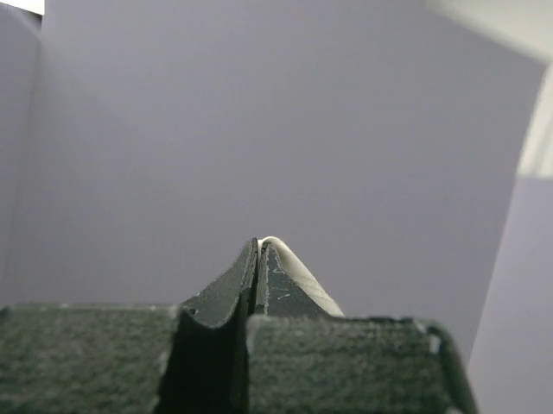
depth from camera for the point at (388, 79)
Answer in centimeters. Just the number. 76.0
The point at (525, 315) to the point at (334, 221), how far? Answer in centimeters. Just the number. 57.7
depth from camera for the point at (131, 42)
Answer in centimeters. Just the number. 63.3
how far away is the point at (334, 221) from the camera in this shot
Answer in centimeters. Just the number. 79.7
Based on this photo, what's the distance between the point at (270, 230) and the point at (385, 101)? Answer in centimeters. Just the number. 39.5
